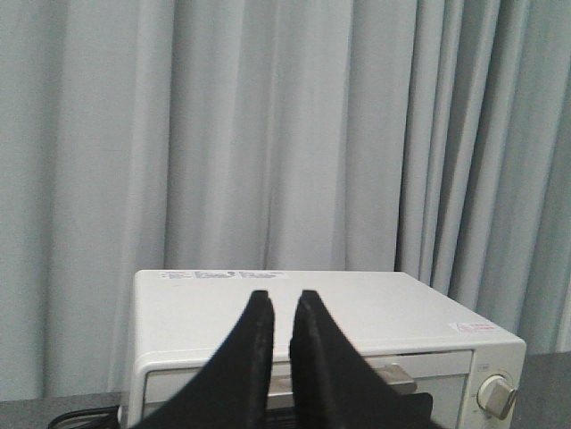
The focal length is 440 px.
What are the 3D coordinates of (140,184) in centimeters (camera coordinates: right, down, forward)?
(-18.5, -1.5, 56.1)

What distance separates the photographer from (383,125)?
28.21 inches

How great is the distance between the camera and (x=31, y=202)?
531 millimetres

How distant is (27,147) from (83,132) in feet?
0.21

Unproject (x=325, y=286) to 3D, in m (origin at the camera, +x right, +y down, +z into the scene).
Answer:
(0.045, 0.103, 0.502)

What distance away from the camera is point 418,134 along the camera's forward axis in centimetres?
72.3

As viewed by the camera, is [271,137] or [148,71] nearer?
[148,71]

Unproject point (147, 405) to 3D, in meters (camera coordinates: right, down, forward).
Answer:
(-0.100, 0.150, 0.320)

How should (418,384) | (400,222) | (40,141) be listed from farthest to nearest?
(400,222)
(40,141)
(418,384)

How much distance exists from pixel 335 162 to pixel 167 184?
24.4 cm

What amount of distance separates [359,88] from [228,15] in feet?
0.75

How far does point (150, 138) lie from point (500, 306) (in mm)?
718

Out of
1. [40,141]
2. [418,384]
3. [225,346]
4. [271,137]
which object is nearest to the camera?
[225,346]

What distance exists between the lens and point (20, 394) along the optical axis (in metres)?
0.56

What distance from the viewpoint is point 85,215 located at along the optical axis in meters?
0.56

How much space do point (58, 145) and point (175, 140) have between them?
142 millimetres

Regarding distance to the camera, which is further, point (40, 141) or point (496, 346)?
point (40, 141)

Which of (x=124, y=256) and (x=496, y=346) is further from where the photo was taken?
(x=124, y=256)

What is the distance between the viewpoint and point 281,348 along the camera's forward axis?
1.140ft

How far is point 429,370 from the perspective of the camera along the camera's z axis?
0.39m

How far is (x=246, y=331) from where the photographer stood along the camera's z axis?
88 millimetres

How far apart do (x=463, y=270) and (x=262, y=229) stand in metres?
0.38

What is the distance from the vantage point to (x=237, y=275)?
0.51m
